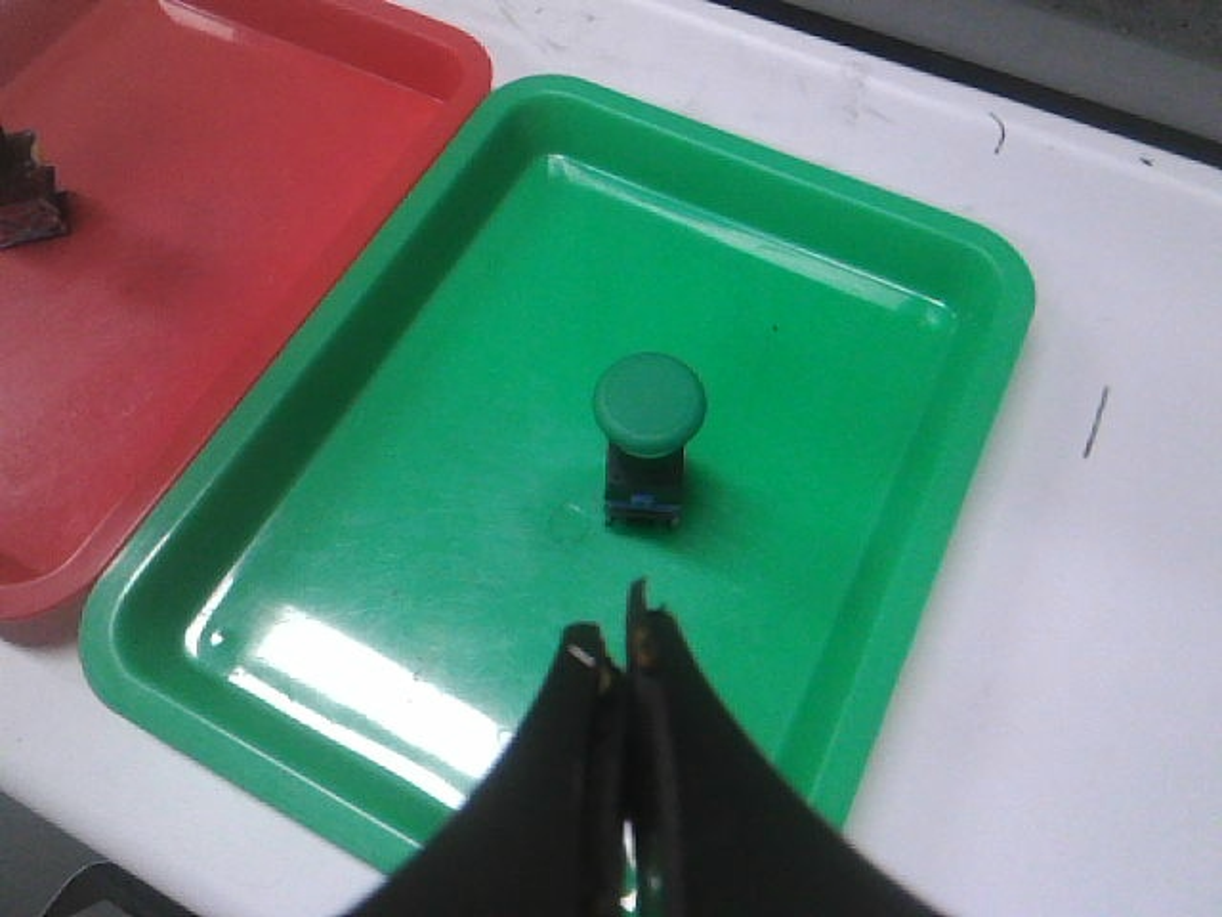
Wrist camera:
The green cap is roughly 3.7 centimeters across.
Comparing the green cap with the red tray seen at (235, 142), the nearer to the camera is the green cap.
In the real scene, the green cap seen at (652, 396) and the green tray seen at (337, 610) are separated by 14.7 centimeters, point to point.
The camera sees the green tray seen at (337, 610) at a depth of 35.5 centimeters.
